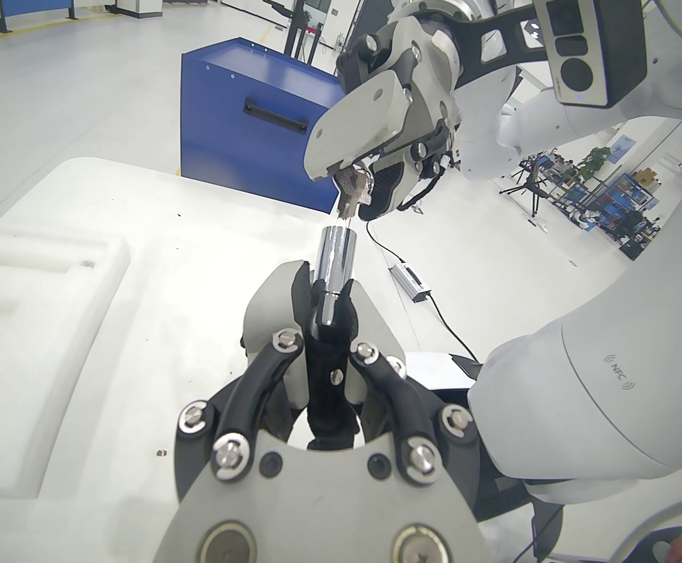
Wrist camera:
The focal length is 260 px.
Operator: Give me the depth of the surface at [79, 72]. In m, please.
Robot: 1.969 m
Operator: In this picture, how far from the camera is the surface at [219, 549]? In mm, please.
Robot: 44 mm
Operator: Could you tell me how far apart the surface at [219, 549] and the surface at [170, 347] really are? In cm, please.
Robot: 32.5 cm
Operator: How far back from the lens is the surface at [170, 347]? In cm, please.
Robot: 31.5 cm
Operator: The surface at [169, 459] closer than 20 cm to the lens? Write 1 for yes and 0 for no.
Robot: 0
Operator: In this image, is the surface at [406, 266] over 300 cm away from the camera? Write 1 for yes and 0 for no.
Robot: 0
